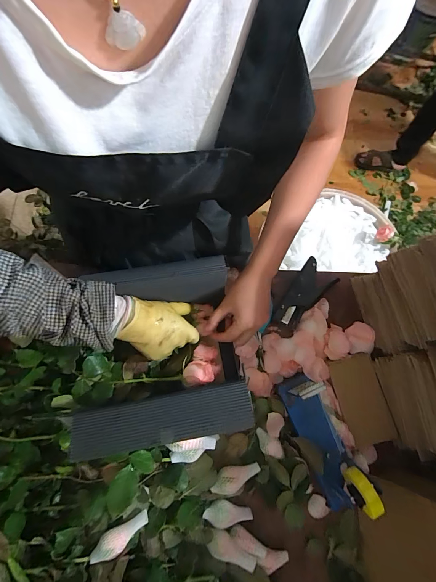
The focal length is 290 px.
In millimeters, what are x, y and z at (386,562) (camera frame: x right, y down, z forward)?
(246, 397, 419)

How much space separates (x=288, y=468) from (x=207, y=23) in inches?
22.14

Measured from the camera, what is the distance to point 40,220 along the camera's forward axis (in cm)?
153.0

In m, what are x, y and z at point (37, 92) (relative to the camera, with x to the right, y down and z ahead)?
(-0.113, -0.124, 0.179)

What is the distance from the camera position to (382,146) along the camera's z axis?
1616mm

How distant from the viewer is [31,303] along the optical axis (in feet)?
1.086

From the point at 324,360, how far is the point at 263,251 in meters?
0.246

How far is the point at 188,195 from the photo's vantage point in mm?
273

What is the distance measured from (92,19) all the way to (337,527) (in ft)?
2.205

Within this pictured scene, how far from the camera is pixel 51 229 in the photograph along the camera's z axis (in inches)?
58.00

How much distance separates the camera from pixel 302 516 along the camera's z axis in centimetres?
47.2

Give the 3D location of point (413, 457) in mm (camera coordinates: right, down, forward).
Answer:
(311, 265, 455)

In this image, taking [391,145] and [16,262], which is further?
[391,145]

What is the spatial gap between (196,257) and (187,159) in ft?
0.829

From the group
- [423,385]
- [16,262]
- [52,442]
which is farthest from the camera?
[52,442]

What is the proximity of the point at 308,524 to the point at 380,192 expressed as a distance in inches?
66.71

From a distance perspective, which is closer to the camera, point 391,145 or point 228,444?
point 228,444

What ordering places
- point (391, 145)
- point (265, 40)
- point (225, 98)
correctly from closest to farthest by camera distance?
1. point (265, 40)
2. point (225, 98)
3. point (391, 145)

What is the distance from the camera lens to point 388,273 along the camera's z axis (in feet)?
1.556

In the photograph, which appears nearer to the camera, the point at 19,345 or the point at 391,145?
the point at 19,345

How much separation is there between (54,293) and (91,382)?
0.173 meters

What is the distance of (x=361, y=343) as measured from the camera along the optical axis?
0.539 metres

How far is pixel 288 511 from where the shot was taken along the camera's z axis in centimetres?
47.5
